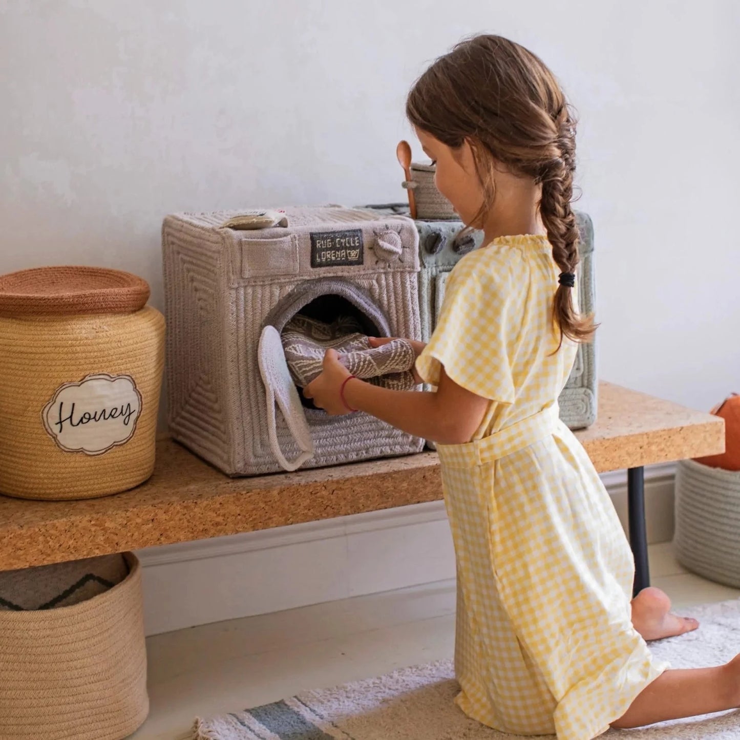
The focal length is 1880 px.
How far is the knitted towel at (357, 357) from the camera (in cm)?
278.0
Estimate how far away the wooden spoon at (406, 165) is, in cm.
297.1
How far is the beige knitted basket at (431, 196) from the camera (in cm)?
295.0
